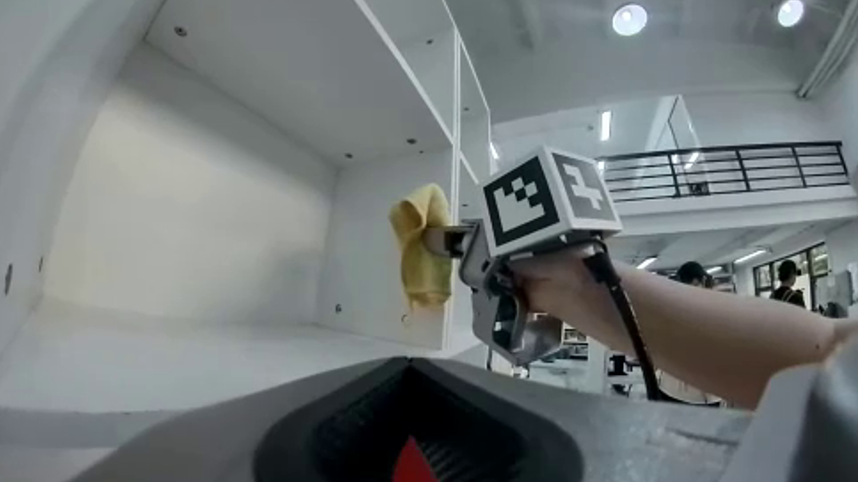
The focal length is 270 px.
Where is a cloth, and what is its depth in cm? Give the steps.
Position in the image: (418, 248)
Edge pixels: (415, 189), (433, 311)
Size in pixels = √((433 - 415)² + (311 - 189)²) = 123 px
Real size ≈ 15.4 cm
Distance = focal length · real size / size in pixels = 270 · 15.4 / 123 = 33.8 cm
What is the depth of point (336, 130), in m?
0.40
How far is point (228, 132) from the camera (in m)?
0.33
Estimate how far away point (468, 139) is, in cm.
73.5
